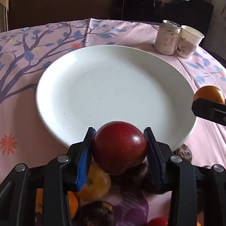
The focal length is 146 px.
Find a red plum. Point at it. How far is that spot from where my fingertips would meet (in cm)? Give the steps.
Where the fingertips would meet: at (118, 133), depth ≈ 13.1 cm
Red plum: at (119, 149), depth ≈ 8.7 cm
Forward = object depth - fingertip depth = 8.7 - 13.1 = -4.4 cm
Right of the fingertips ≈ 0.1 cm
Down from the fingertips ≈ -0.1 cm
Distance = √(forward² + right² + down²) = √((-4.4)² + 0.1² + (-0.1)²) = 4.4 cm
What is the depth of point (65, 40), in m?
0.362
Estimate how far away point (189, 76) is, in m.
0.328
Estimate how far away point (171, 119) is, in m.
0.214
